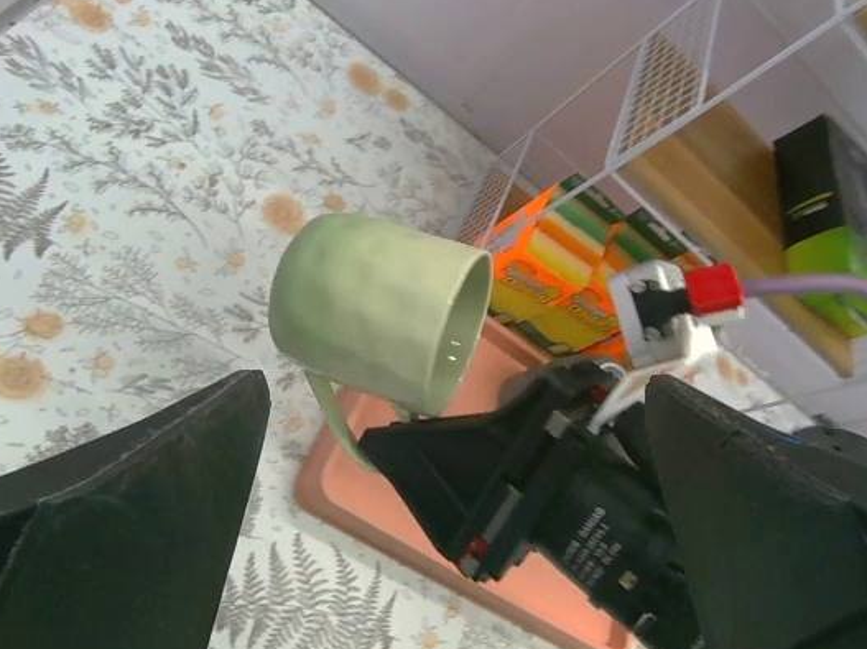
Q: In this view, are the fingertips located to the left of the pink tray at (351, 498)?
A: No
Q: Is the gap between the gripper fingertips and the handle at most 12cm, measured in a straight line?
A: No
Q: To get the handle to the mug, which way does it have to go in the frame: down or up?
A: Up
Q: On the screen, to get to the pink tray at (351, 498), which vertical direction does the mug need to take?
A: Down
